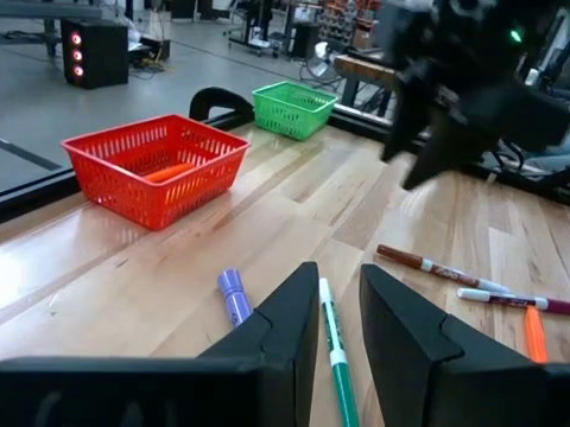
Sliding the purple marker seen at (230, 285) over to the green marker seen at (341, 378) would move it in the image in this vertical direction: down.
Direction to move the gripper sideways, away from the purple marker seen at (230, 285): right.
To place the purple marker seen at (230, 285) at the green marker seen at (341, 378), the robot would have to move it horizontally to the right in the image.
